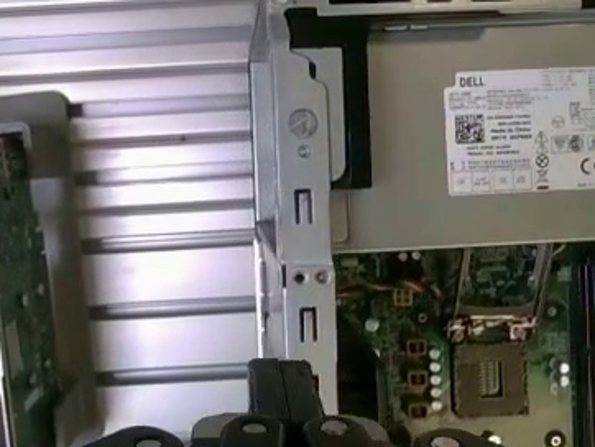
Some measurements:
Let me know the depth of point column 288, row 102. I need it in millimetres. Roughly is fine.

205 mm

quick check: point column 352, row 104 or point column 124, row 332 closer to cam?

point column 352, row 104

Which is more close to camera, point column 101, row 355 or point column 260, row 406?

point column 260, row 406

